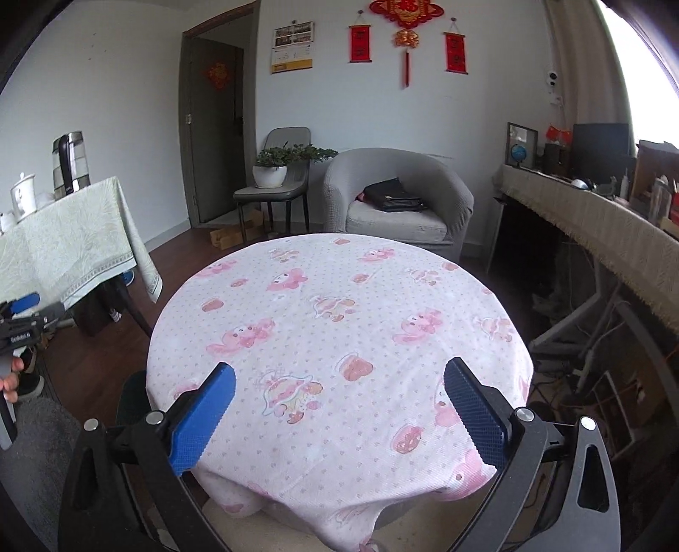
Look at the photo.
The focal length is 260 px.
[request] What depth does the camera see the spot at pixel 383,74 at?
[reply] around 1.251 m
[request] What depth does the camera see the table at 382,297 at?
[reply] around 0.349 m
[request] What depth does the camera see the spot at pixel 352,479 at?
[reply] around 0.150 m
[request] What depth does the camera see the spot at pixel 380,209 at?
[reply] around 1.284 m
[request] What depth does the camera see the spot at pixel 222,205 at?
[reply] around 2.562 m
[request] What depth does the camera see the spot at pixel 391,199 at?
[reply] around 1.282 m
